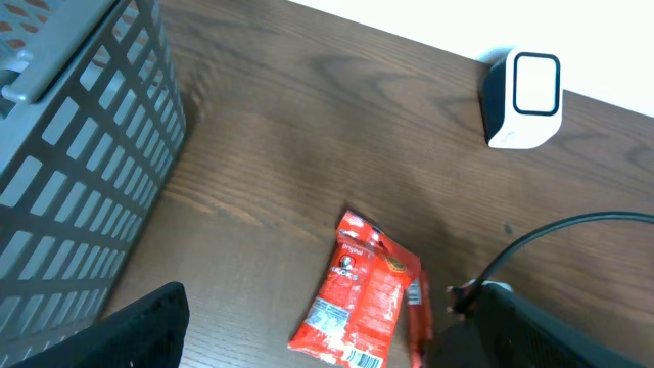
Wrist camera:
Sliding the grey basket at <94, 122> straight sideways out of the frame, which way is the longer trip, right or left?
right
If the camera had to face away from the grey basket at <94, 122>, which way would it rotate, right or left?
right
